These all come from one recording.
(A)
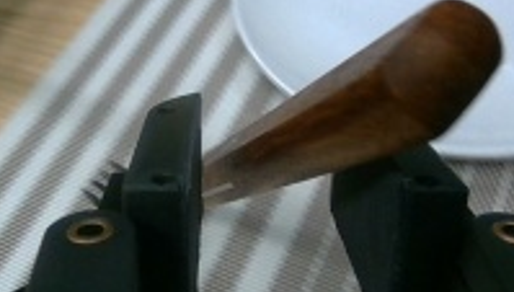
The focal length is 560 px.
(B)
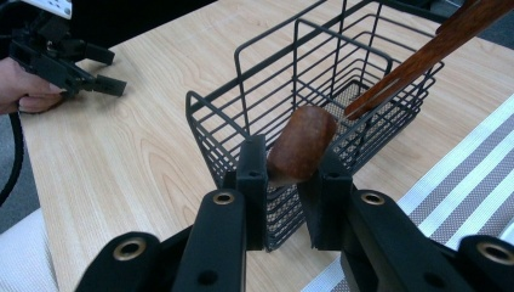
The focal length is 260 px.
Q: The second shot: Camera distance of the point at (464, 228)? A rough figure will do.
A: 23 cm
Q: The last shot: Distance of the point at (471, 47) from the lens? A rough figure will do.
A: 38 cm
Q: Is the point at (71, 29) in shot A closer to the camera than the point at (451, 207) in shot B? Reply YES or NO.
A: NO
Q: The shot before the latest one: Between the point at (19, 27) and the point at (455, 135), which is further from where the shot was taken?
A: the point at (19, 27)
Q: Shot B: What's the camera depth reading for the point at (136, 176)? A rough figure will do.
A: 30 cm
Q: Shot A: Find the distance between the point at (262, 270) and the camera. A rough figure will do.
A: 21 cm
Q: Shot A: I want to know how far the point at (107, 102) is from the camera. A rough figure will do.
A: 26 cm
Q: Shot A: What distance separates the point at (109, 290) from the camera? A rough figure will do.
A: 6 cm
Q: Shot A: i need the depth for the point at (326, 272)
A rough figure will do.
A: 20 cm
